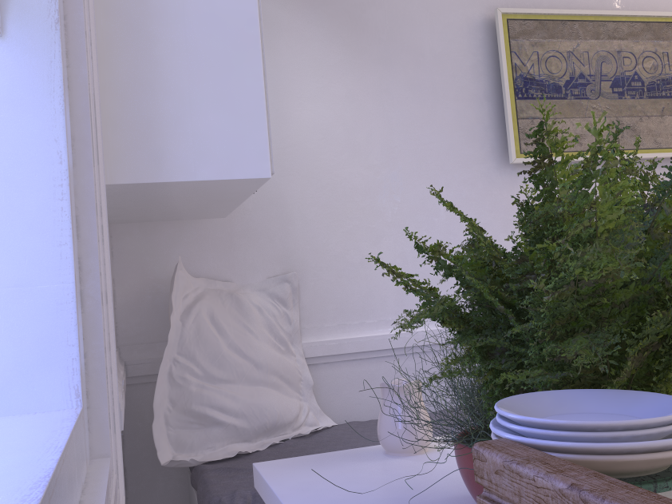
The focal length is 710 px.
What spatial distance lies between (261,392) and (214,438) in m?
0.22

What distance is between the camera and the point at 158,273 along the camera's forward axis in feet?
8.08

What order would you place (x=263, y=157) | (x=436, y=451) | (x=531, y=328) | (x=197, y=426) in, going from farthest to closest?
(x=197, y=426)
(x=263, y=157)
(x=436, y=451)
(x=531, y=328)

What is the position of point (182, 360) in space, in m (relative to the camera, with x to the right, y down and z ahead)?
(-0.49, 0.34, 2.23)

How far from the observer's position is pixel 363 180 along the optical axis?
8.86 feet

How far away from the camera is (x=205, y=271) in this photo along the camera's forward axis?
8.23ft

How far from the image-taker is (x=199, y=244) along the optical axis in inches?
98.8

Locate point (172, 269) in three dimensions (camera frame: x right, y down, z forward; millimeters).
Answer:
(-575, 62, 2478)

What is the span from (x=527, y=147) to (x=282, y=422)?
145 centimetres

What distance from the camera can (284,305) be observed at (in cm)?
256

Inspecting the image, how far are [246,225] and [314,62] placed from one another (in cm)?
68

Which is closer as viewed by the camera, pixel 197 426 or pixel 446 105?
pixel 197 426

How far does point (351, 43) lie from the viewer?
272 cm

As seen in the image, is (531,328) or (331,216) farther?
(331,216)

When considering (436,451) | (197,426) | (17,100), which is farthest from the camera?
(197,426)

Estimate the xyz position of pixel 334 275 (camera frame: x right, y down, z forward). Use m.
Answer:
(-0.01, 0.09, 2.64)

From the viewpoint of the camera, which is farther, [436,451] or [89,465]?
[436,451]

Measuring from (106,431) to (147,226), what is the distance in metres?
1.26

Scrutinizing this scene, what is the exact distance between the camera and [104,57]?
1.54m

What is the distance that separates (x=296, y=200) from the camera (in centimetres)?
262

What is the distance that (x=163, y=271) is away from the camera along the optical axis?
8.10 ft

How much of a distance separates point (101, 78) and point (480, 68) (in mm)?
1768

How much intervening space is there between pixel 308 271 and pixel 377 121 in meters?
0.64
